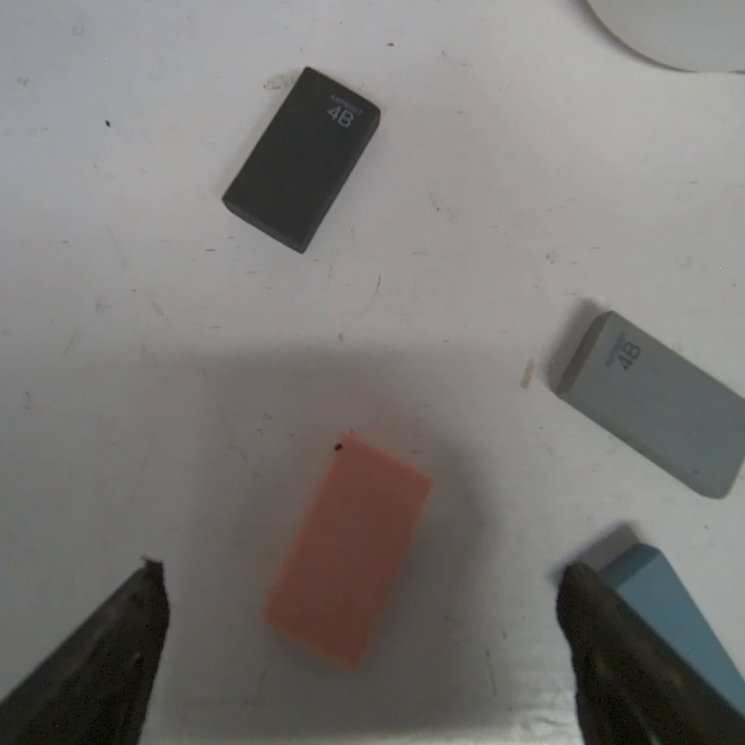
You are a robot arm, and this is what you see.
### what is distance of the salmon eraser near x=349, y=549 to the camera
0.109 m

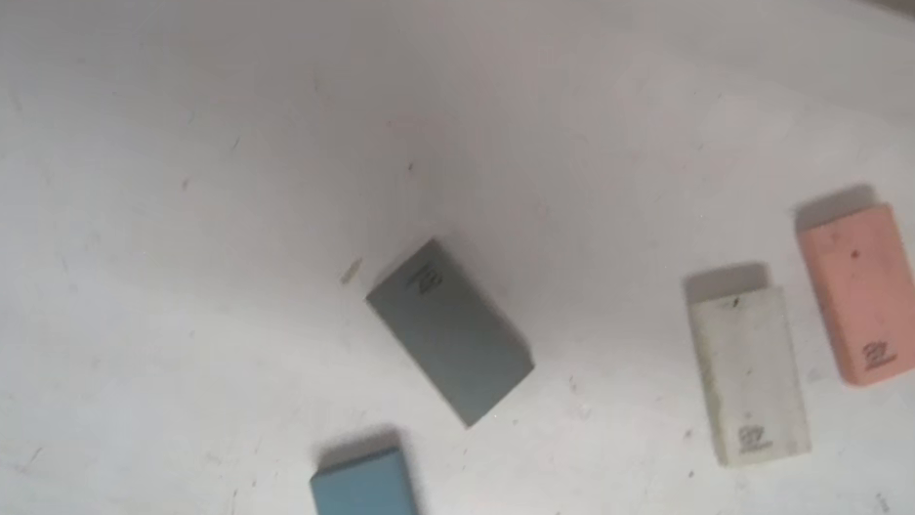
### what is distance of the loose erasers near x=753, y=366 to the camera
0.183 m

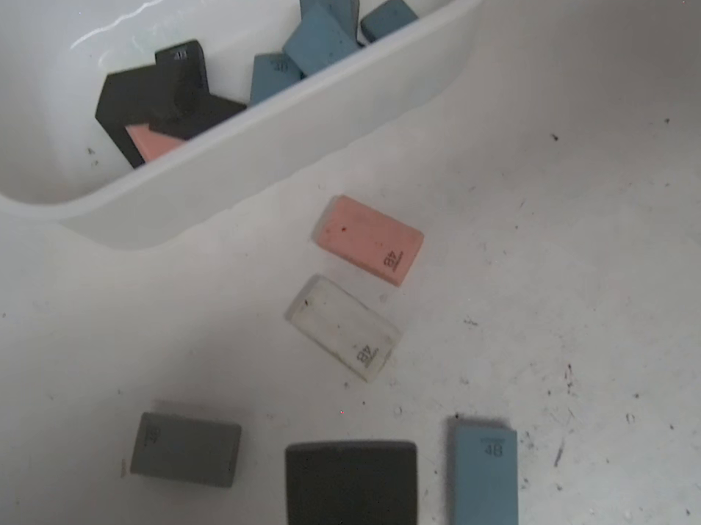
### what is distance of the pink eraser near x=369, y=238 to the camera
0.228 m

